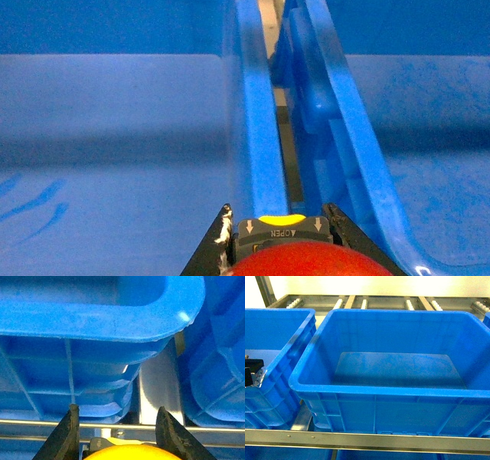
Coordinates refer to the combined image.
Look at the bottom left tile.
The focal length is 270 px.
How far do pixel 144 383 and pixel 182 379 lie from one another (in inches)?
1.41

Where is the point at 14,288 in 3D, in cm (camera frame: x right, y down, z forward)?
(-12.2, -9.0, 29.7)

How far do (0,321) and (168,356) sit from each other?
0.194m

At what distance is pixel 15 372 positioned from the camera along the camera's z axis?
131mm

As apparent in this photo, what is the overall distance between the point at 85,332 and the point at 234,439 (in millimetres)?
208

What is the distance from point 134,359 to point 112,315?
0.031 metres

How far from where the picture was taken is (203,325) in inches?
8.50

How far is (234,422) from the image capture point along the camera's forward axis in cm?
23.9

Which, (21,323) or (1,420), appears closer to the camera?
(21,323)

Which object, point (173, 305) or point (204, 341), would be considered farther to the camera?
point (204, 341)

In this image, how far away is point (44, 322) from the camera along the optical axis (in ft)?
0.303

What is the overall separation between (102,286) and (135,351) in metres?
0.211

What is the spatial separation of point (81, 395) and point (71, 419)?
9.3 cm

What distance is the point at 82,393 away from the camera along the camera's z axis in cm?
17.2

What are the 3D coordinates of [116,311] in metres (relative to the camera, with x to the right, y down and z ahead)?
(-0.002, -0.020, 0.098)

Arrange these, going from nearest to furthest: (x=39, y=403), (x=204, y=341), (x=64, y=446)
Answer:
(x=64, y=446) < (x=39, y=403) < (x=204, y=341)

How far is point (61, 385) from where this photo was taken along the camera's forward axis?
0.511 ft

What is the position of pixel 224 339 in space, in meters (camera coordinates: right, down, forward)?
(0.065, -0.018, 0.183)

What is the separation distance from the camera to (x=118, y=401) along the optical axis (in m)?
0.213

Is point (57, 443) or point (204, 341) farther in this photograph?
point (204, 341)

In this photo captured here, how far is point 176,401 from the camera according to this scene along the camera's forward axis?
245mm

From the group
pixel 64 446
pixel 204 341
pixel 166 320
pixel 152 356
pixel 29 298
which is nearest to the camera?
pixel 64 446

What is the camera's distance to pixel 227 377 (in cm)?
19.0
